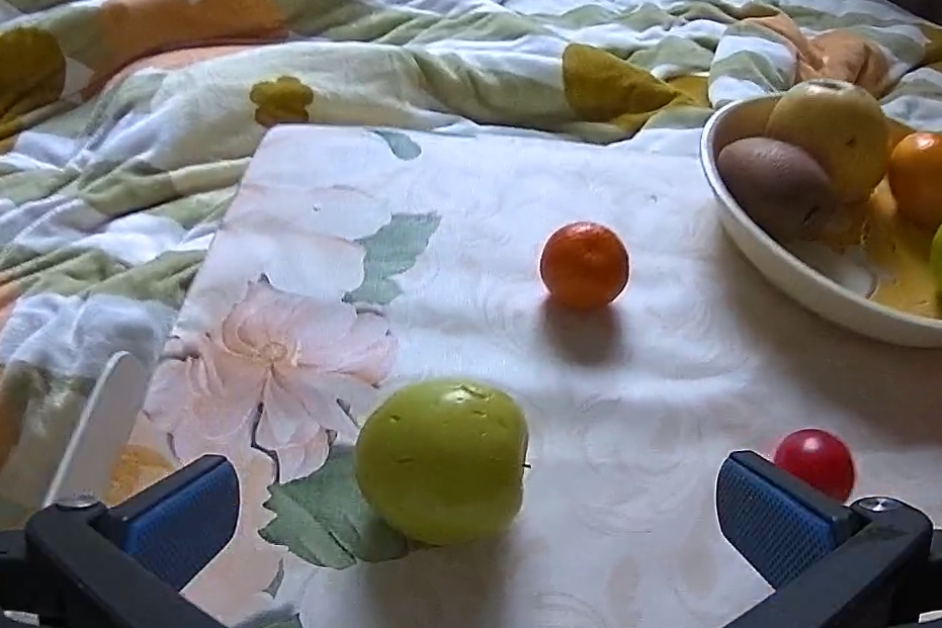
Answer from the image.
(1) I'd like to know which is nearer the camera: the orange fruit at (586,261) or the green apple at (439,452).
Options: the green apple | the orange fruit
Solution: the green apple
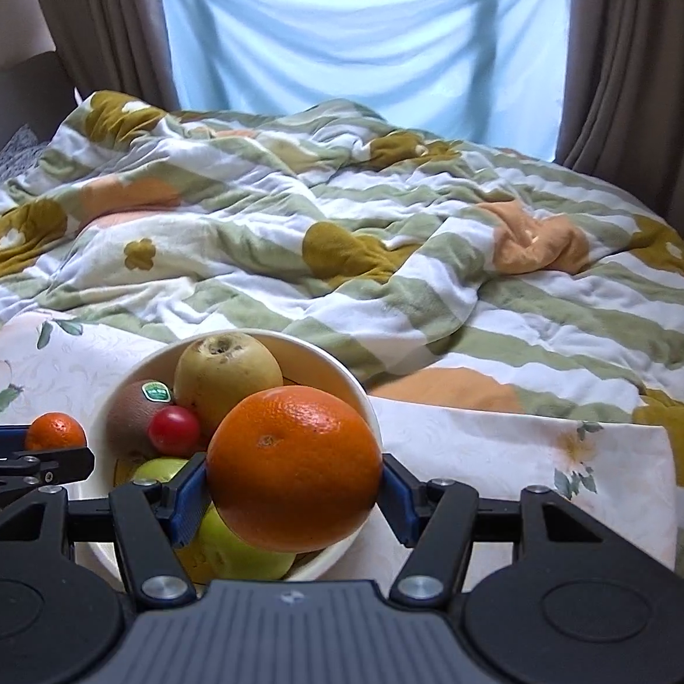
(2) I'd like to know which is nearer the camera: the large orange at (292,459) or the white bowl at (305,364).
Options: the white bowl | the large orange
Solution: the large orange
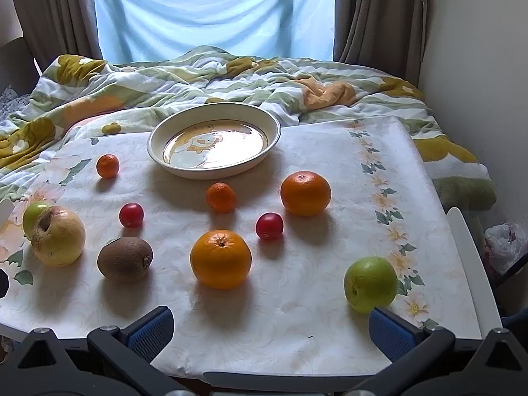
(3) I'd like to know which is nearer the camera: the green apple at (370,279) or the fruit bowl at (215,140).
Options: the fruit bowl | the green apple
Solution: the green apple
